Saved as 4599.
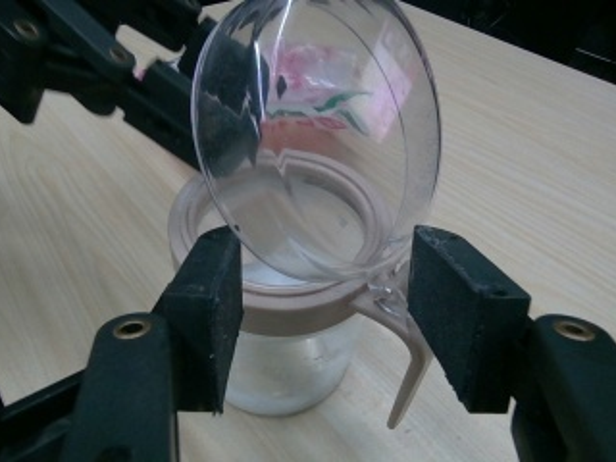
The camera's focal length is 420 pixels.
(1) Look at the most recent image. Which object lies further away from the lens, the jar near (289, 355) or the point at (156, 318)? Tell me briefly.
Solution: The jar near (289, 355) is deeper.
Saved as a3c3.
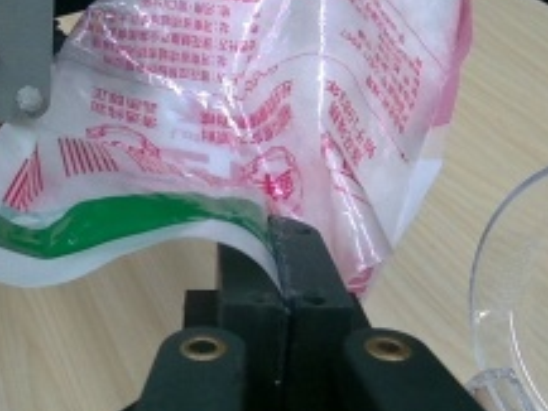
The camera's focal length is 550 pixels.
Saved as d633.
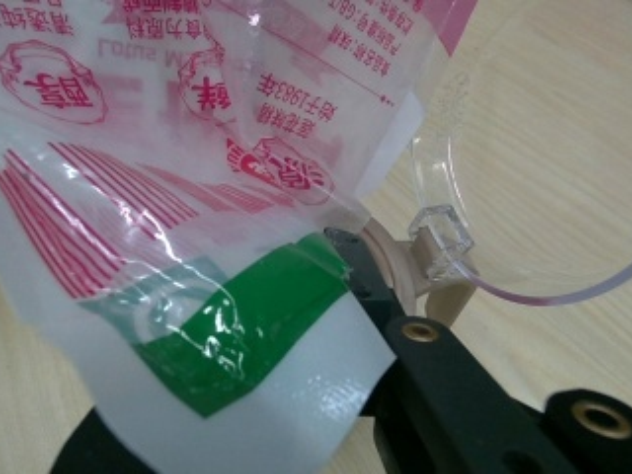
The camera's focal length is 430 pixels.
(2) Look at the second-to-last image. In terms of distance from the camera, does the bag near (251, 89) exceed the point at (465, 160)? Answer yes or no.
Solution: No
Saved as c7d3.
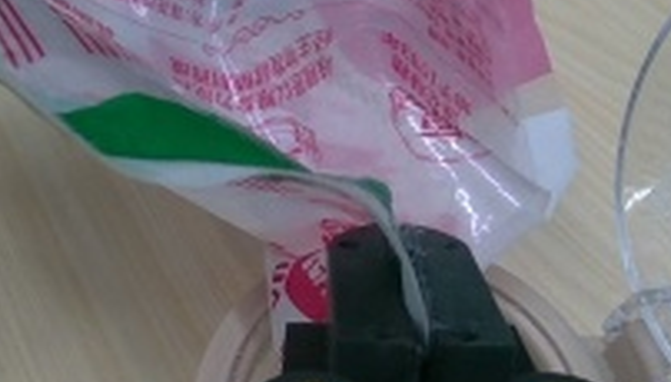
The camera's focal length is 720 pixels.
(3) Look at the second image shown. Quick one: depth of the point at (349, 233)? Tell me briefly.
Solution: It's roughly 14.4 centimeters from the lens.
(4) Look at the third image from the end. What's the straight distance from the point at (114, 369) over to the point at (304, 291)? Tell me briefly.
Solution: 20.9 centimeters or so.
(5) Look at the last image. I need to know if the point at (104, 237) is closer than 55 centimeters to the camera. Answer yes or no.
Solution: Yes
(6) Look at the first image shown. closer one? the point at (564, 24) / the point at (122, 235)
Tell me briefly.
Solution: The point at (122, 235) is in front.
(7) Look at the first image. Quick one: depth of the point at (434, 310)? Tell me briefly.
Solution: The camera is 9.1 centimeters from the point at (434, 310).
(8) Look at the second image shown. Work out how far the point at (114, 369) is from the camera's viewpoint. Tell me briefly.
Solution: Somewhere near 26.4 centimeters.
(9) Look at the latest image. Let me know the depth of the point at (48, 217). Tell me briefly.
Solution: 26.6 centimeters, roughly.
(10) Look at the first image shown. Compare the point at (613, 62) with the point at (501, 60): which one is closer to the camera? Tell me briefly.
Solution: The point at (501, 60).
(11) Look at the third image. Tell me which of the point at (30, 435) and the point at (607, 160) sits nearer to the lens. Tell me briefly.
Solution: The point at (30, 435), it seems.
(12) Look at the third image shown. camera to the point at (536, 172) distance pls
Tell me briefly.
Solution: About 29.1 centimeters from the camera.
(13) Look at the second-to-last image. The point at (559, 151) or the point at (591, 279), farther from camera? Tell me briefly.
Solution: My answer is the point at (559, 151).
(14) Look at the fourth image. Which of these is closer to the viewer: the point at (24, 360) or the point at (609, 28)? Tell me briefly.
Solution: The point at (24, 360) sits closer.
